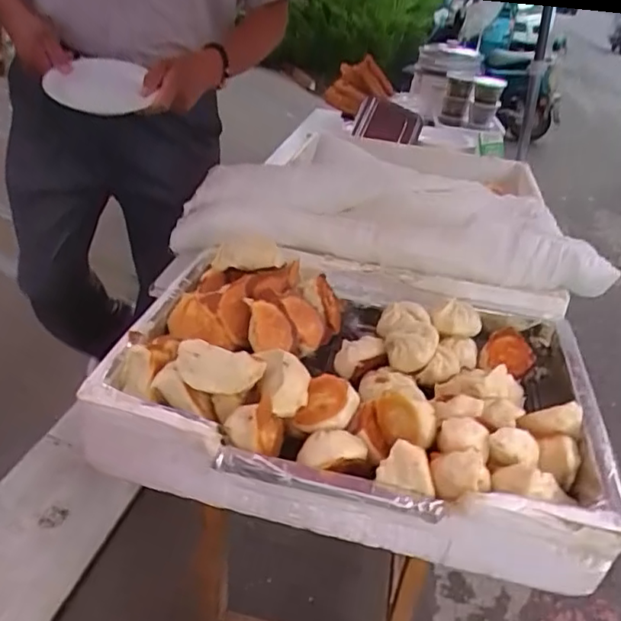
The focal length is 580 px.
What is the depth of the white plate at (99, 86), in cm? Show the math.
Endpoints: (42, 86), (157, 92)
True size ~ 18.4 cm
Size in pixels = sqrt((157 - 42)**2 + (92 - 86)**2) = 115 px
Distance = focal length * true size / size in pixels = 580 * 18.4 / 115 = 92.8 cm
